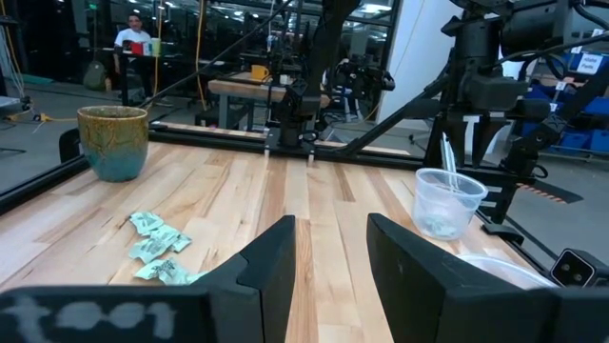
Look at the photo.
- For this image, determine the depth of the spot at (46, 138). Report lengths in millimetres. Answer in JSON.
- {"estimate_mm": 2910}
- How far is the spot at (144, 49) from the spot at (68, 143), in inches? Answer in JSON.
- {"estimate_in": 135.0}
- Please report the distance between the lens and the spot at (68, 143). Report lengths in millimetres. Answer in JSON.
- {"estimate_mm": 595}
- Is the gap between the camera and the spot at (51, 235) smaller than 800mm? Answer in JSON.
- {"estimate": true}
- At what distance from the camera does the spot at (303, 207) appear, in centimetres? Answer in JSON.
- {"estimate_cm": 52.6}
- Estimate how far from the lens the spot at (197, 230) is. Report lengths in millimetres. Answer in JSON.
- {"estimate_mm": 413}
